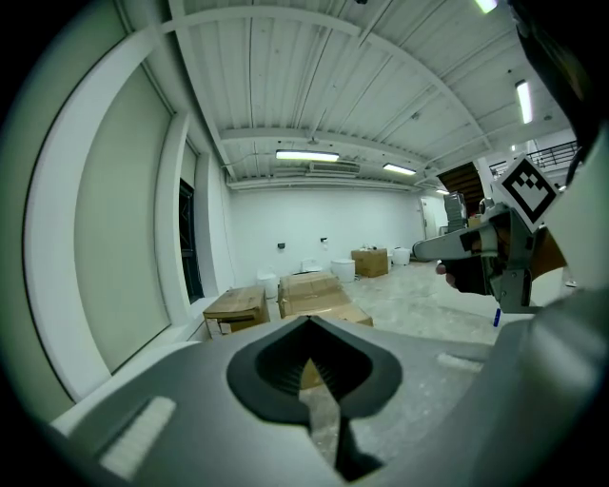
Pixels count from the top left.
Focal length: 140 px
Is point (268, 137) in front of point (343, 231), as seen from the camera? Yes or no?
Answer: Yes
which is deeper point (311, 211) or point (204, 247)
Answer: Point (311, 211)
Looking at this photo, what's the depth of point (368, 132)?
Answer: 2.1 m
Point (246, 245) and point (372, 172): how much farther off is the second one?
Answer: 0.5 m
So how far is point (372, 172) from point (246, 245)?
Answer: 3.9 m
